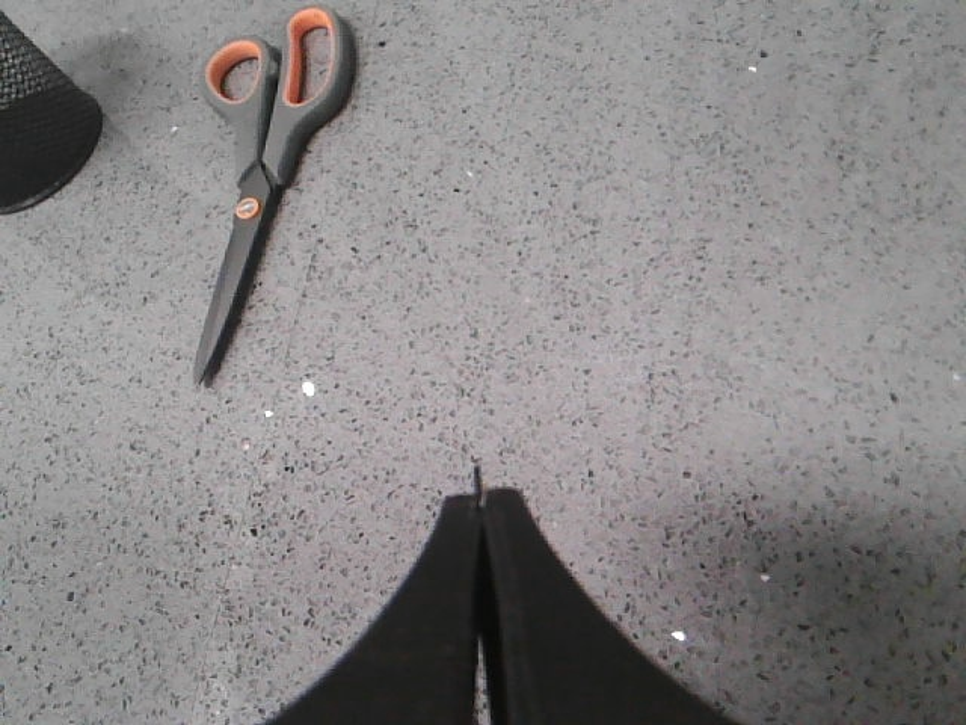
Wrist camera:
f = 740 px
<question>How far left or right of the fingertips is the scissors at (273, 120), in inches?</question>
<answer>For the scissors at (273, 120): 4in to the left.</answer>
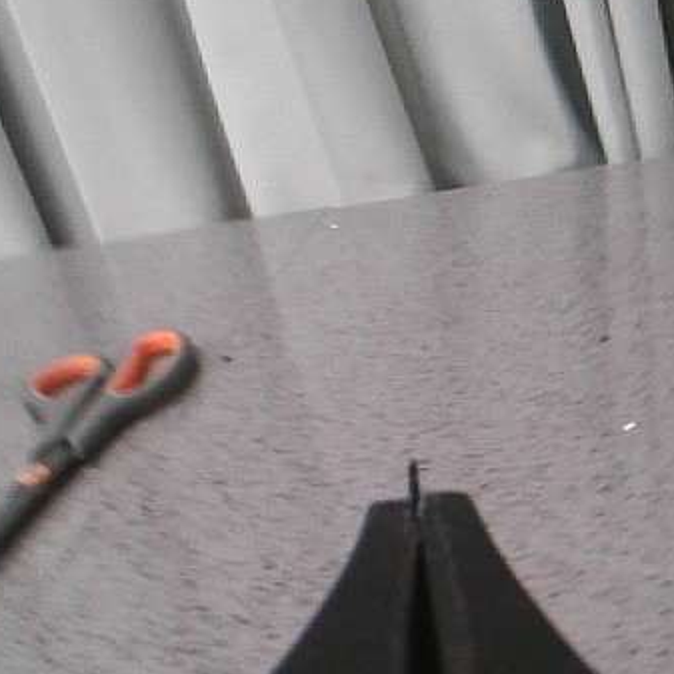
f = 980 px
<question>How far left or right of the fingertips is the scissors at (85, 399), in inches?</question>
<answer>For the scissors at (85, 399): 6in to the left.</answer>
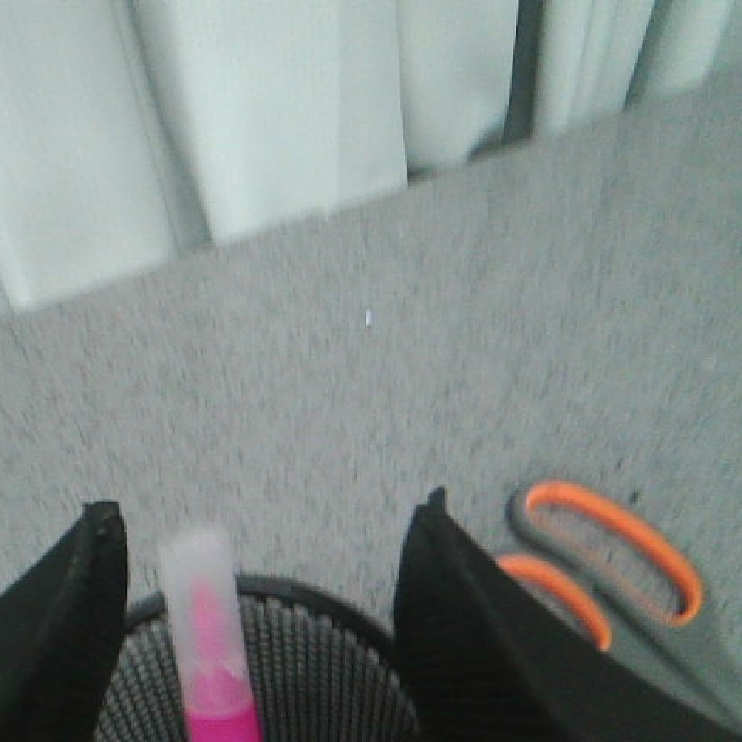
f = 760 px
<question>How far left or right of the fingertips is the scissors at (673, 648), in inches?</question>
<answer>For the scissors at (673, 648): 5in to the right.</answer>
